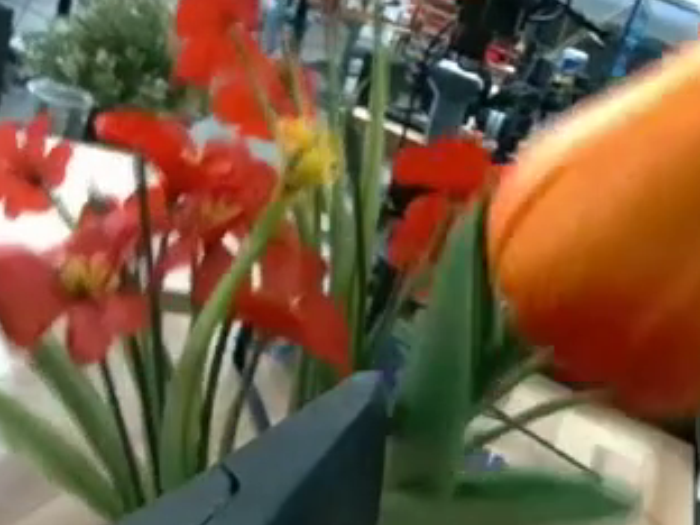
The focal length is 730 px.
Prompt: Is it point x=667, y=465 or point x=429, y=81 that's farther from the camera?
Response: Point x=429, y=81

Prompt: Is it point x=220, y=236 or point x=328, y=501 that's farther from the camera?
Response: Point x=220, y=236

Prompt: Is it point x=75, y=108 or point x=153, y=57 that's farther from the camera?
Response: Point x=153, y=57

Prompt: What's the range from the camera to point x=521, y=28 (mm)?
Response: 679 mm

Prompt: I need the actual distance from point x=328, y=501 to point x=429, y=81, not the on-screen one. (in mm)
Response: 765 mm

